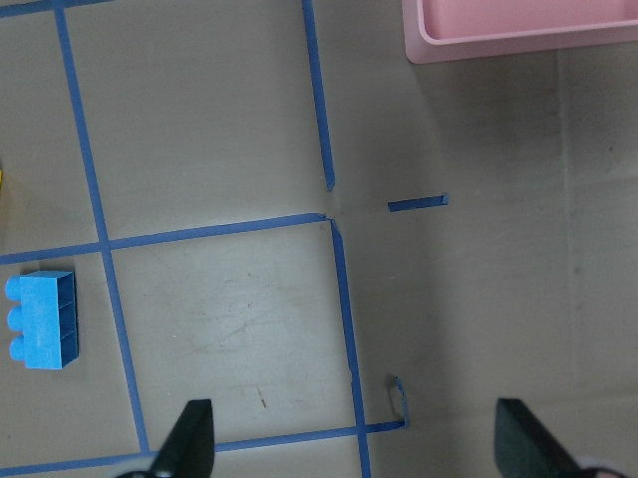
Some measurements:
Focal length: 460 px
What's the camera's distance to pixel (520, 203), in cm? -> 47.3 centimetres
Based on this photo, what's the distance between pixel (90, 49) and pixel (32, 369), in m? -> 0.343 metres
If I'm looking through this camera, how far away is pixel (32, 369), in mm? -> 499 millimetres
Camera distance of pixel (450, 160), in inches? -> 18.4 inches
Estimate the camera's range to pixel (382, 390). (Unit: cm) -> 50.0 centimetres
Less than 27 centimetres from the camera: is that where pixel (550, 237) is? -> no
